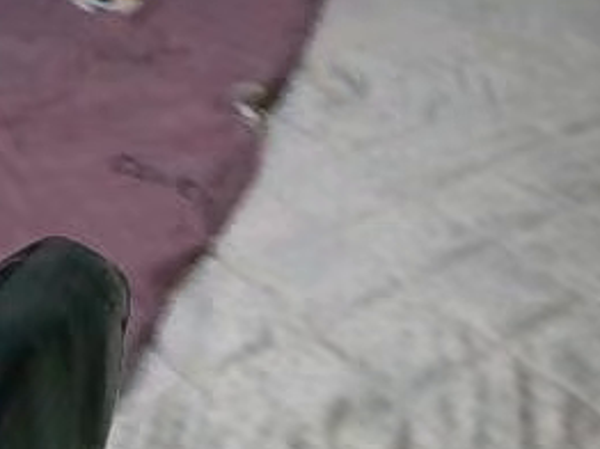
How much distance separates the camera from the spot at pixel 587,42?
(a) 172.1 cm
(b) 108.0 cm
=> (b) 108.0 cm
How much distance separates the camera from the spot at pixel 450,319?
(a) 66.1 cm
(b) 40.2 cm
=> (a) 66.1 cm
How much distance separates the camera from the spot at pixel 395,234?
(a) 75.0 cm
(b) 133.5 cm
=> (a) 75.0 cm
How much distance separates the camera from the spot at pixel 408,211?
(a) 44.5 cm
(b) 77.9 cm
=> (b) 77.9 cm
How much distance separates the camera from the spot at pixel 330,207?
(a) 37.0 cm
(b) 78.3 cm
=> (b) 78.3 cm
